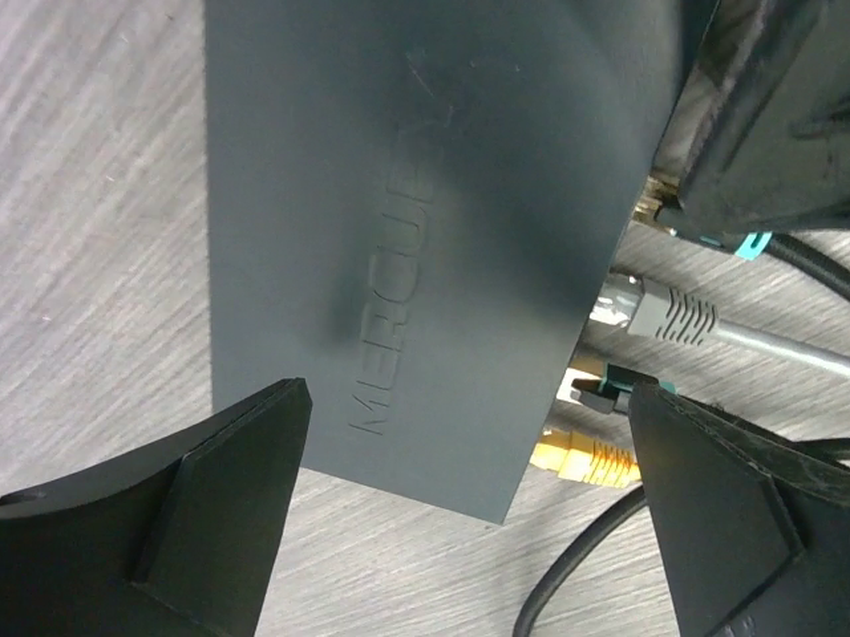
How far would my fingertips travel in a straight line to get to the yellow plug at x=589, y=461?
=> The gap between the jaw tips and the yellow plug at x=589, y=461 is about 0.055 m.
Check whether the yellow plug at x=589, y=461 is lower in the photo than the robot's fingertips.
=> Yes.
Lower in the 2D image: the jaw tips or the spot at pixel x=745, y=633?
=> The spot at pixel x=745, y=633 is lower in the 2D image.
